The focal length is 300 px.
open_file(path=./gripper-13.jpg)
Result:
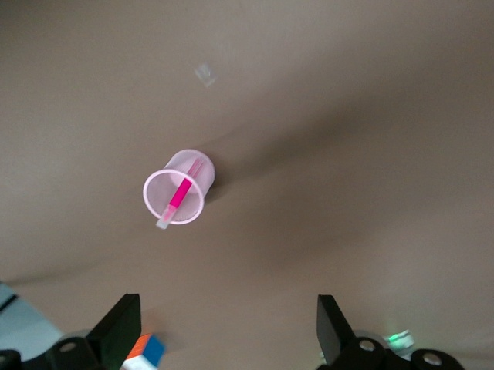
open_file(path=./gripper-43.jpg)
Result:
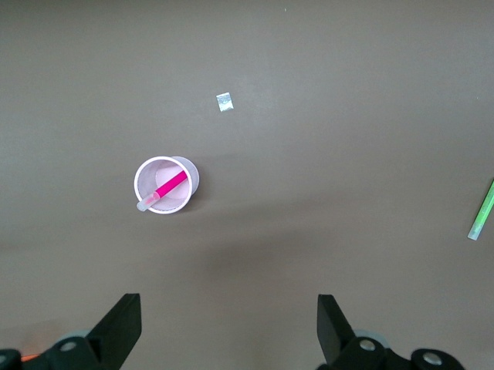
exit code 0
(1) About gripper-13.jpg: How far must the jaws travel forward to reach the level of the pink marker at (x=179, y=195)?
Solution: 0.291 meters
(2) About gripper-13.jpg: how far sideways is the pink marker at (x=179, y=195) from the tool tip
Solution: 0.096 meters left
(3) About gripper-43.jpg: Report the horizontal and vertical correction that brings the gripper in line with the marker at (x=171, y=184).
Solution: 0.116 meters left, then 0.040 meters up
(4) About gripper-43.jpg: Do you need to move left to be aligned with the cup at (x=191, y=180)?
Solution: Yes
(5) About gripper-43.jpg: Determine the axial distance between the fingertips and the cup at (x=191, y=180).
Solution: 0.312 meters
